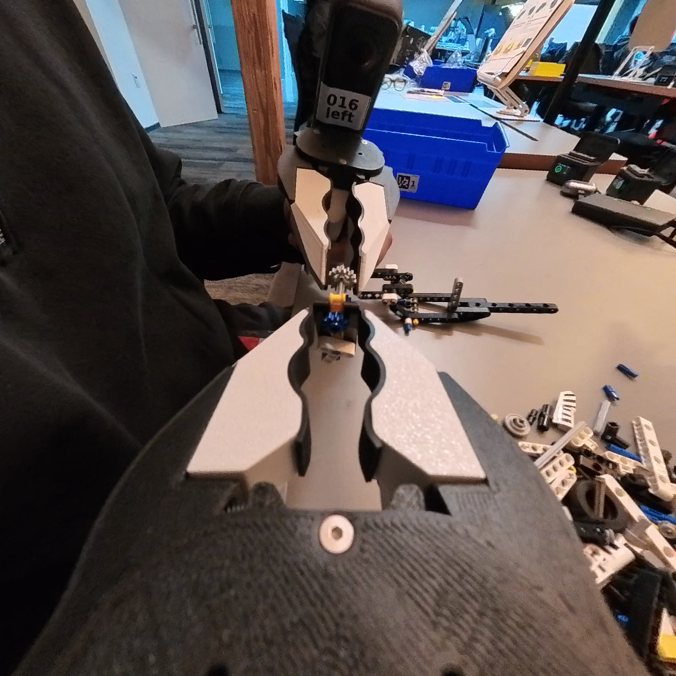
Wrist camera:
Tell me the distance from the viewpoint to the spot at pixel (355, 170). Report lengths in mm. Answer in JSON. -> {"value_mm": 219}
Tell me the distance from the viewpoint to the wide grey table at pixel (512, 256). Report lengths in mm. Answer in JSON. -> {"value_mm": 413}
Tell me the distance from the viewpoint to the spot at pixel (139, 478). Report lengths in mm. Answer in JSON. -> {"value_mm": 62}
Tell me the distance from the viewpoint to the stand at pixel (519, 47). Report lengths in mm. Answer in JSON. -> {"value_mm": 919}
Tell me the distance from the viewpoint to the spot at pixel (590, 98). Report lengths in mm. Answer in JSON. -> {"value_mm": 2175}
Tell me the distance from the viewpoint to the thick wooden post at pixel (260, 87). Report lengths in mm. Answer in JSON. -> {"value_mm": 1506}
